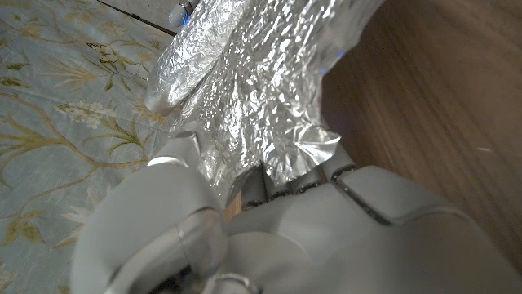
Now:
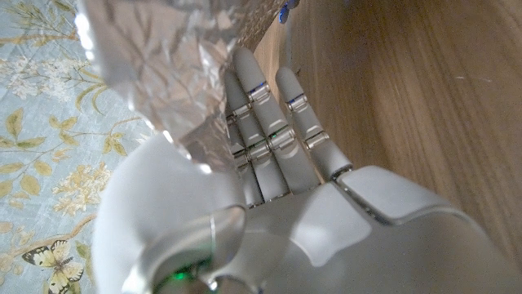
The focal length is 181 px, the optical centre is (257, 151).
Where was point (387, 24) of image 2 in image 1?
[361, 68]
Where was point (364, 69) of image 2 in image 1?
[341, 122]
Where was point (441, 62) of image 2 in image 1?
[447, 123]
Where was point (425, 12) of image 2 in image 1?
[408, 56]
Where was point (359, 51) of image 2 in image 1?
[332, 99]
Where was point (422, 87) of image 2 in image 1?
[426, 157]
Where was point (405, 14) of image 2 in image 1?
[383, 57]
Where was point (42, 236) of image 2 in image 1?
out of view
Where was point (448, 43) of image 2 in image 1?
[451, 98]
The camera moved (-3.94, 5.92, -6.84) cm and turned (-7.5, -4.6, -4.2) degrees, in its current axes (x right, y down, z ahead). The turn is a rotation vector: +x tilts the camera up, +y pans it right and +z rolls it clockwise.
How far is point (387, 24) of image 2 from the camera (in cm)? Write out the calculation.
Same point in image 1: (361, 68)
Lens distortion: small, but non-square pixels can throw off triangulation
Estimated depth ≈ 24.4 cm
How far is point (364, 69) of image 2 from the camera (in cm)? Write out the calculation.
Same point in image 1: (341, 122)
Lens distortion: small, but non-square pixels can throw off triangulation
Estimated depth ≈ 26.1 cm
